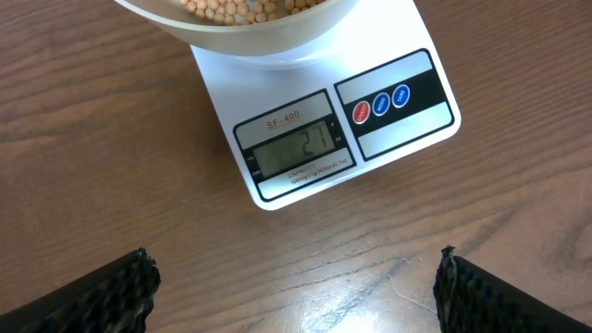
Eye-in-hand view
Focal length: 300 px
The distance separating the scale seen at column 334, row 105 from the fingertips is 12.9 centimeters.
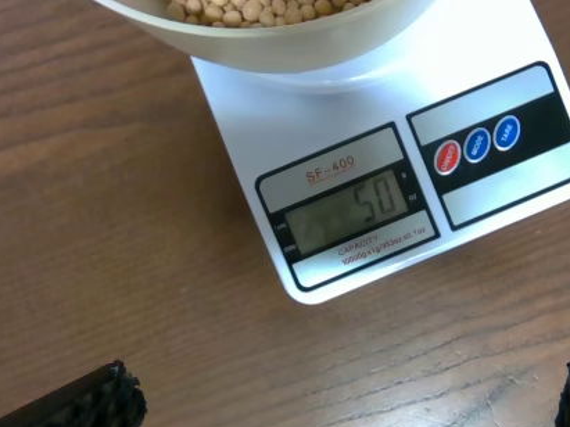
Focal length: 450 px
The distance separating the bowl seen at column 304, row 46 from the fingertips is 9.7 centimeters.
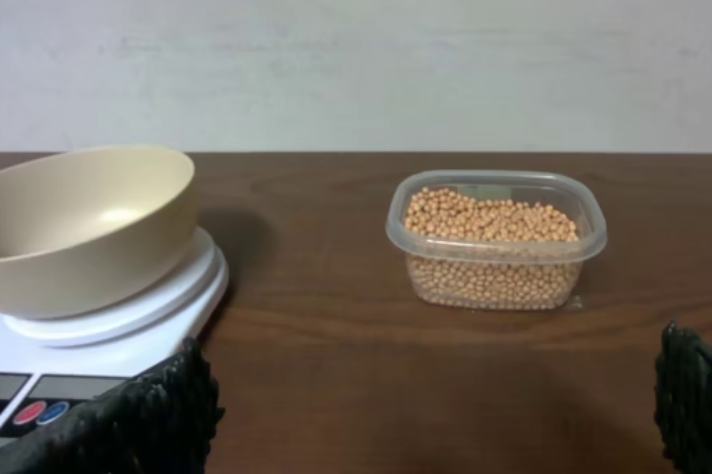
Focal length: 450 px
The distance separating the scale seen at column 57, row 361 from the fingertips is 30.8 centimeters.
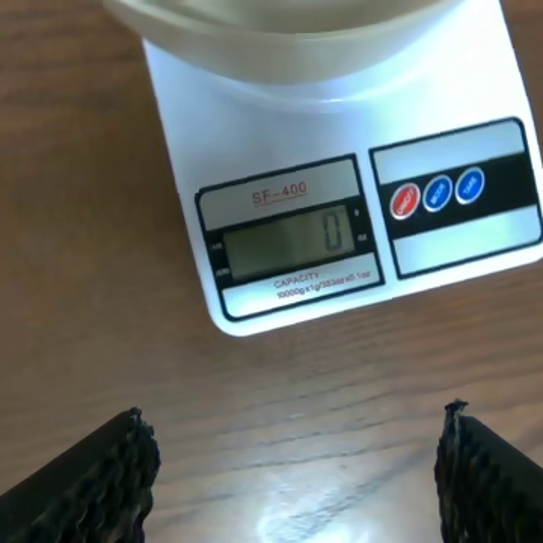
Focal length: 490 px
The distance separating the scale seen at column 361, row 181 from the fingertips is 12.9 centimeters.
